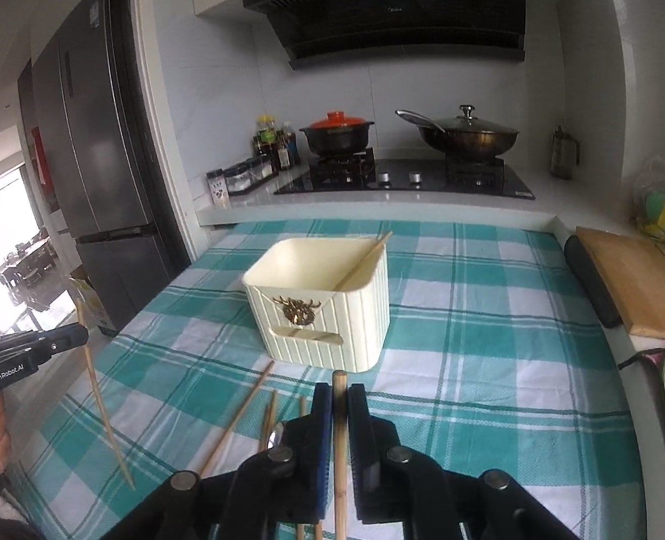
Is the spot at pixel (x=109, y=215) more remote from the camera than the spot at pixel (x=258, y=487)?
yes

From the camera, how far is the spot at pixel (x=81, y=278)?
About 1519 millimeters.

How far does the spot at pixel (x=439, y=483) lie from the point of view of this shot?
The spot at pixel (x=439, y=483) sits about 61 millimeters away.

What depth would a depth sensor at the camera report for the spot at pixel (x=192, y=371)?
About 421 millimeters.

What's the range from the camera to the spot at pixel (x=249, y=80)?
I'd estimate 1143 millimeters.

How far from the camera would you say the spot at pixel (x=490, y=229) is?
The camera is 665 millimeters from the spot at pixel (x=490, y=229).

